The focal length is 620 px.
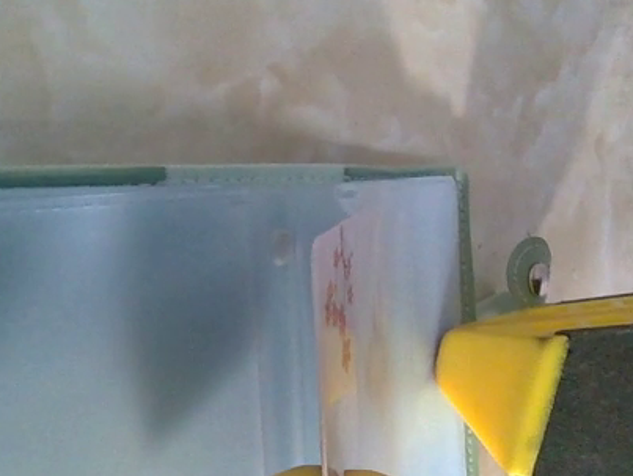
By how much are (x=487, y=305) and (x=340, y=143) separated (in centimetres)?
7.9

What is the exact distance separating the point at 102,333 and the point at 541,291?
0.523ft

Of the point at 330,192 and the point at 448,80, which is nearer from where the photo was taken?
the point at 330,192

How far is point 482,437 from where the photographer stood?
0.14 m

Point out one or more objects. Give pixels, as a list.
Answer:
- pale credit card (338,307)

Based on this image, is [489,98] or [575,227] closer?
[489,98]

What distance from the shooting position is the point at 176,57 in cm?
11.4

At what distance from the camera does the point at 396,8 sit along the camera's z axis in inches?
6.29

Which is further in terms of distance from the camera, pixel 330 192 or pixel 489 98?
pixel 489 98

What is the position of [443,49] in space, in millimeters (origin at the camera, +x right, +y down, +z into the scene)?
(36, -52, 175)

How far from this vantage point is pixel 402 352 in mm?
152

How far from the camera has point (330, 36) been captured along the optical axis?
0.14 m

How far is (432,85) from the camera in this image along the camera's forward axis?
17.1cm

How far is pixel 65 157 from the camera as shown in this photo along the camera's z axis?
0.10 m

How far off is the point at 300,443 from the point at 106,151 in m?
0.07

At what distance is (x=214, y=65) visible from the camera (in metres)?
0.12

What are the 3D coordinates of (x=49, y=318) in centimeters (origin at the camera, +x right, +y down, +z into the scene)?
(-4.1, 1.2, 9.5)

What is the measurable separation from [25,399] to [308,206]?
6.6cm
